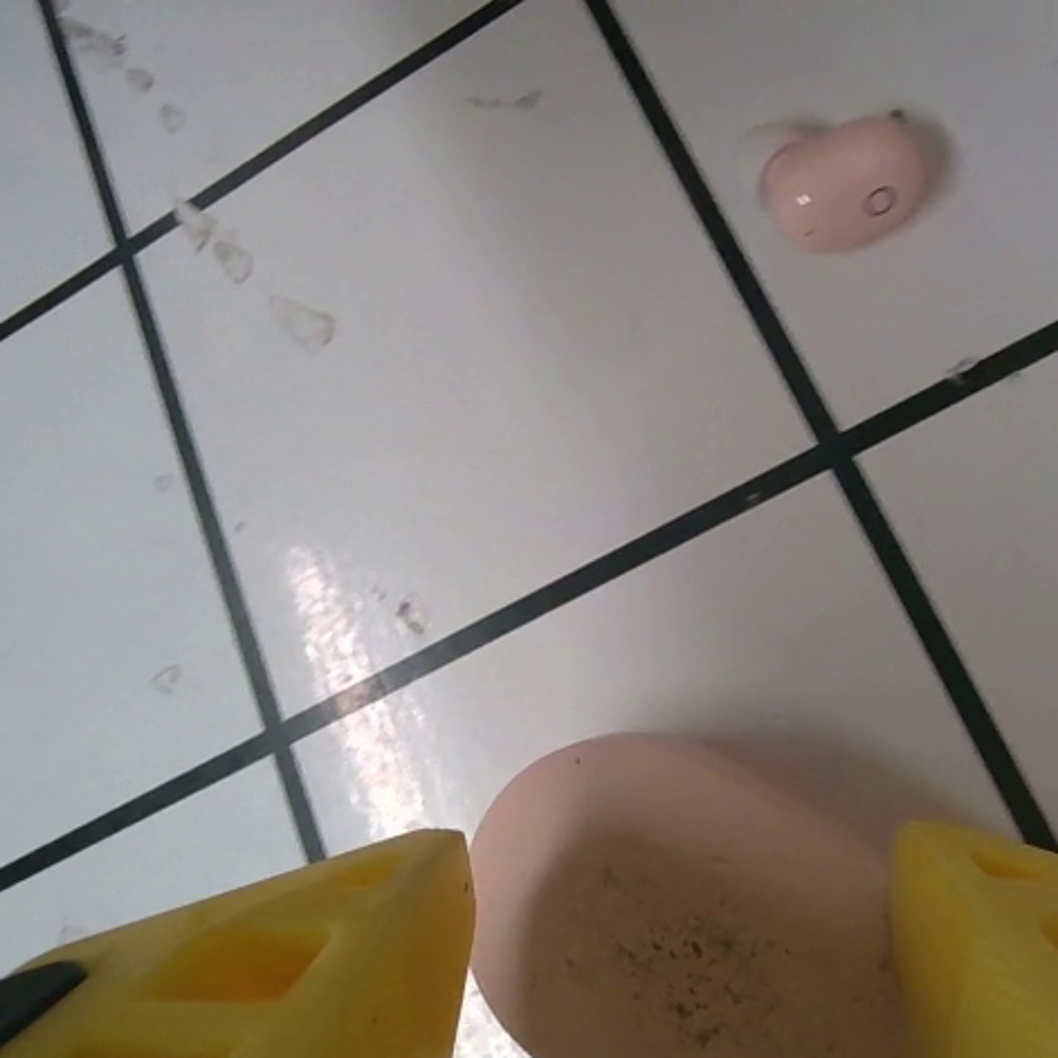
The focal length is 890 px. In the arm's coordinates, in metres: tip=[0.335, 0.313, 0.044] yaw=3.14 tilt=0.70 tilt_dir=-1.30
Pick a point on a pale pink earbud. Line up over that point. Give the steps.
Pale pink earbud: at (838, 185)
Going straight down, the gripper lands at: (690, 869)
Offset right in the picture: about 0.021 m
Offset up in the picture: about 0.088 m
Picture right, in the arm's axes = (cos(yaw), sin(yaw)) = (cos(3.14), sin(3.14)) = (-1.000, 0.002)
Picture up, in the arm's axes = (-sin(yaw), cos(yaw)) = (-0.002, -1.000)
Move = offset right * picture right + offset up * picture up = 0.021 * (-1.000, 0.002) + 0.088 * (-0.002, -1.000) = (-0.021, -0.088) m
Target = tip + move = (0.335, 0.313) + (-0.021, -0.088) = (0.314, 0.225) m
Distance to move = sqrt((-0.021)^2 + (-0.088)^2) = 0.090 m
Lined up before moving (within 0.02 m)? 0.090 >= 0.02, so no
